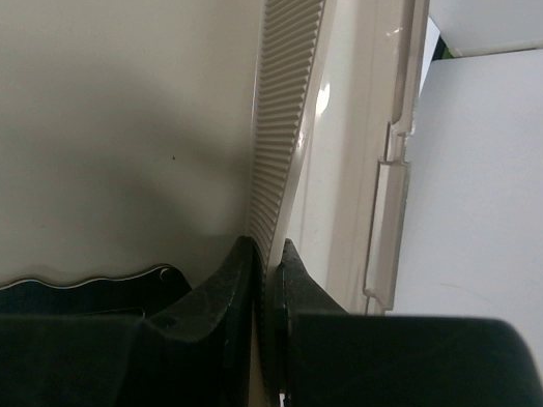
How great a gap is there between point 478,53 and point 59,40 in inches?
25.00

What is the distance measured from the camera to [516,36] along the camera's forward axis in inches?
21.13

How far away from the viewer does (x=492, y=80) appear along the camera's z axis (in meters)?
0.574

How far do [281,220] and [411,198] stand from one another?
1.747 feet

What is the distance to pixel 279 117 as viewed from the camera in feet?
0.439

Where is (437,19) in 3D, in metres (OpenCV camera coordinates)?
(0.239, -0.265, 0.567)

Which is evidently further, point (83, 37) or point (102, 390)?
point (83, 37)

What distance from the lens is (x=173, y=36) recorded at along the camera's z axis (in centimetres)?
14.4

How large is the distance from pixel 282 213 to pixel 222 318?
52 mm

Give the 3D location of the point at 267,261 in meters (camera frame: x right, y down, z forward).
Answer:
(-0.001, 0.017, 0.118)

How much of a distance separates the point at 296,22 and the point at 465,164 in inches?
20.19

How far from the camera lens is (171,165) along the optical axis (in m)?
0.152

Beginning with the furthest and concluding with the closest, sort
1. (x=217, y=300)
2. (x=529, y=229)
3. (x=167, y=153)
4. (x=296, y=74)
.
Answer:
(x=529, y=229), (x=167, y=153), (x=296, y=74), (x=217, y=300)

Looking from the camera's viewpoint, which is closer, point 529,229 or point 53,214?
point 53,214

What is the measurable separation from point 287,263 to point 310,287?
0.019 meters

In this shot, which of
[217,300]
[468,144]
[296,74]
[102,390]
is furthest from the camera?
[468,144]

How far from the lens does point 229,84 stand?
0.517ft

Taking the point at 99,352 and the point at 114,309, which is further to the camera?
the point at 114,309

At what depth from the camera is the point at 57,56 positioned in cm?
12.7

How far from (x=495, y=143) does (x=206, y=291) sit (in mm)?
566

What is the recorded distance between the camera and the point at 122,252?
14.9 cm

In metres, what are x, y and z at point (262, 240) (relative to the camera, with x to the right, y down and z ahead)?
(-0.003, 0.012, 0.130)

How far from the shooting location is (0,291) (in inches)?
5.10
